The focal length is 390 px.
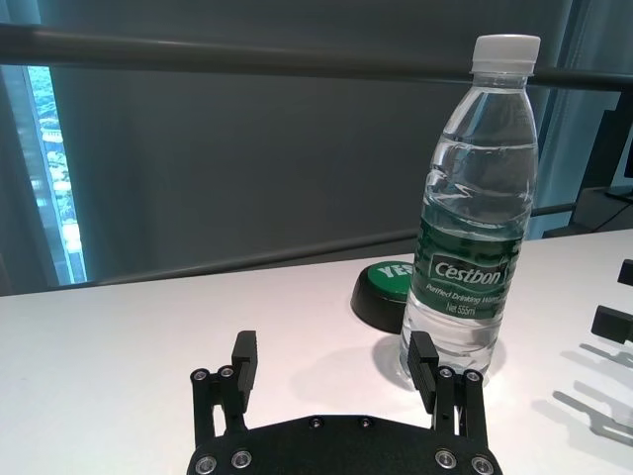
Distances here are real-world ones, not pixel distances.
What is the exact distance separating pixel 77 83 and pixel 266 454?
29.20 inches

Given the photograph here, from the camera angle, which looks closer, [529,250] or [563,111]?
[529,250]

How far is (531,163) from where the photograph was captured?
19.8cm

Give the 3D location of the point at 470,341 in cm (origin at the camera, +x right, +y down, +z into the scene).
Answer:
(9.7, 6.5, 23.8)

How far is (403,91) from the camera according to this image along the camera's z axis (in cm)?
88.5

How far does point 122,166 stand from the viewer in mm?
719

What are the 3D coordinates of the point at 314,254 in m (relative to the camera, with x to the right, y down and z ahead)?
(0.002, 0.039, 0.846)

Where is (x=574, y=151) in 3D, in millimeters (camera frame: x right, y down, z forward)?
(875, -285, 1288)

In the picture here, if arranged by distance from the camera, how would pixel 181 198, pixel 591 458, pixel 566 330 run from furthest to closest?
1. pixel 181 198
2. pixel 566 330
3. pixel 591 458

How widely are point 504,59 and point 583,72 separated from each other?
3.157 ft

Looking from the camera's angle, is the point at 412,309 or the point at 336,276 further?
the point at 336,276

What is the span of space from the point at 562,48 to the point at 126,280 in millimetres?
1298

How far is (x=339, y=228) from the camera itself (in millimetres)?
943

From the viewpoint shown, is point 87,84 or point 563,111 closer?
point 87,84

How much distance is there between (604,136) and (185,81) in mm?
1106

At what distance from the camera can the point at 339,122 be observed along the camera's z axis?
0.85m

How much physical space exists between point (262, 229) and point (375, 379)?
63.0 centimetres

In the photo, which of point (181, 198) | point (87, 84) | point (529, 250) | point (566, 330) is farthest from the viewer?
point (181, 198)

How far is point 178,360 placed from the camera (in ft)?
0.94

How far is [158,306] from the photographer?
35.2 centimetres

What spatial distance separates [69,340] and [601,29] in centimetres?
153.1

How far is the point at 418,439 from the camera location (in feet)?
0.33

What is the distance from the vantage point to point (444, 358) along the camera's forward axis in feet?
0.81
